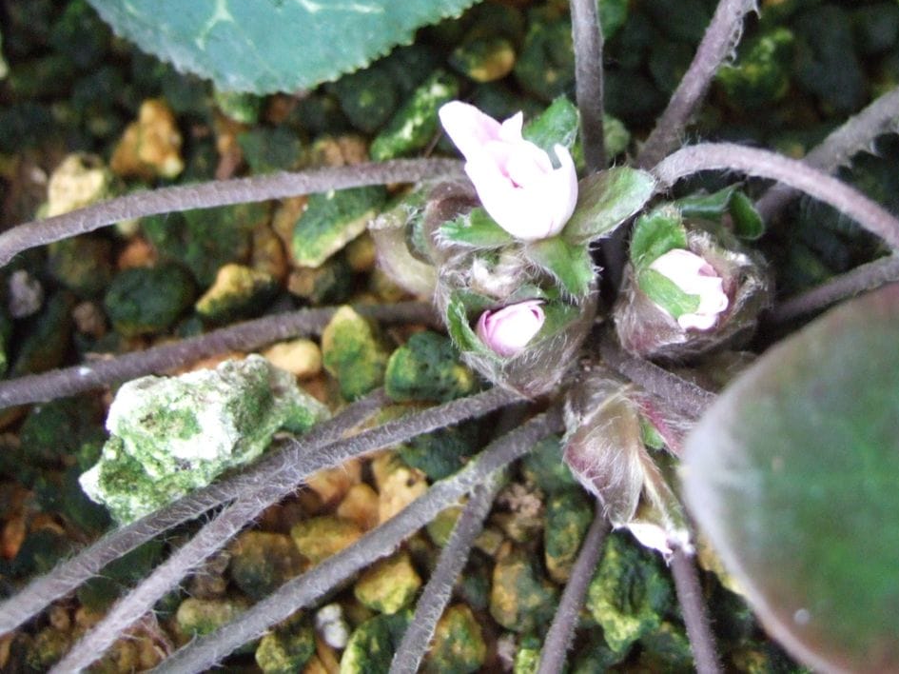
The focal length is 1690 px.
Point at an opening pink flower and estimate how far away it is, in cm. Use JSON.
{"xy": [513, 172], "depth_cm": 11.3}
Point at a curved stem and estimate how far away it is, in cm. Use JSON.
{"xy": [810, 188], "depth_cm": 10.4}
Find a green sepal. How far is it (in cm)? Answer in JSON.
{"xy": [607, 202], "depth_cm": 11.7}
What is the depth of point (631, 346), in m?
0.125
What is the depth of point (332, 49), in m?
0.126
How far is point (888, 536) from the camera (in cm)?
9.3
